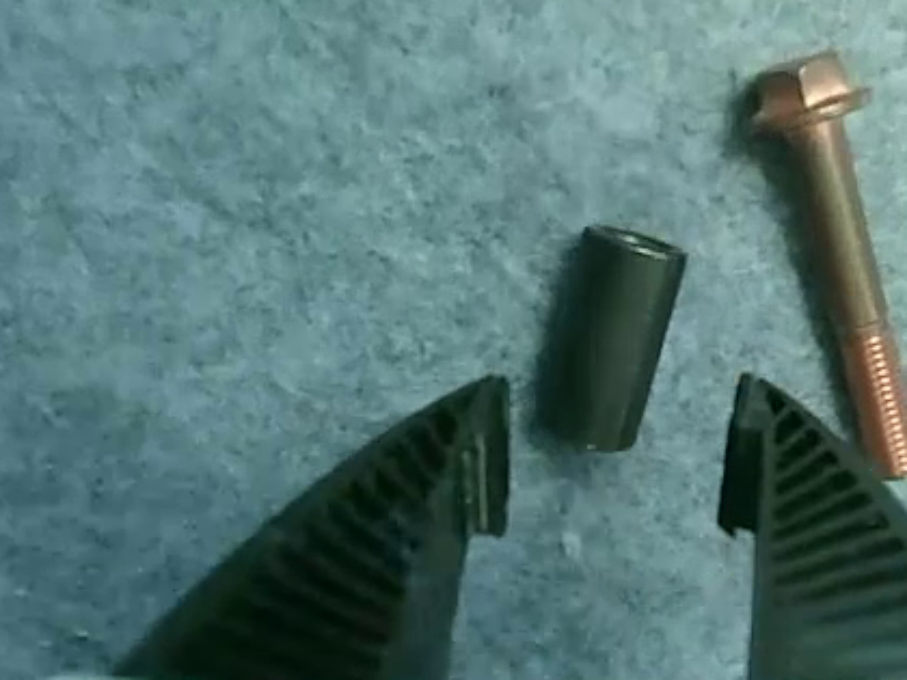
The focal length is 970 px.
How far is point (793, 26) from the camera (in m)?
0.170
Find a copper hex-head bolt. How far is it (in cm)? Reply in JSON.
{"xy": [843, 270], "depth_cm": 16.4}
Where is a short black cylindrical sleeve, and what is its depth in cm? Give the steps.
Location: (616, 335)
Edges: (572, 445), (634, 231)
Apparent size = √((634 - 572)² + (445 - 231)²) = 223 px
Physical size ≈ 3.6 cm
Depth = focal length × physical size / apparent size = 970 × 3.6 / 223 = 15.7 cm
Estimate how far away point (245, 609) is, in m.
0.084
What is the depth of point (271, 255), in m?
0.169
